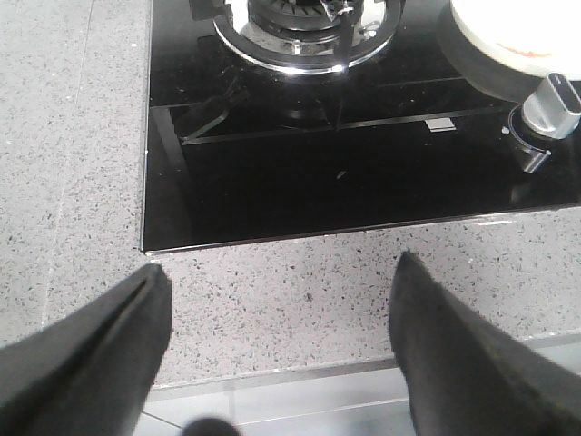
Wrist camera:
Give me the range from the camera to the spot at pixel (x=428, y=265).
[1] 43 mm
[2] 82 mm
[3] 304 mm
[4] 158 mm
[3]

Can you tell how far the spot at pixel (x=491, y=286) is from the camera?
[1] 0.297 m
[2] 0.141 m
[1]

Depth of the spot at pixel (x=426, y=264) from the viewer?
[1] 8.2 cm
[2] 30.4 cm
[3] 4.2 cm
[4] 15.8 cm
[2]

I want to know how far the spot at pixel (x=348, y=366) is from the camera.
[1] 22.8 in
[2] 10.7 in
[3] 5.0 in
[2]

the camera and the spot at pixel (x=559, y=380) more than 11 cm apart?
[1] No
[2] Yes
[1]

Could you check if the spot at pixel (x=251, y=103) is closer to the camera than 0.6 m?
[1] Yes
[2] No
[1]

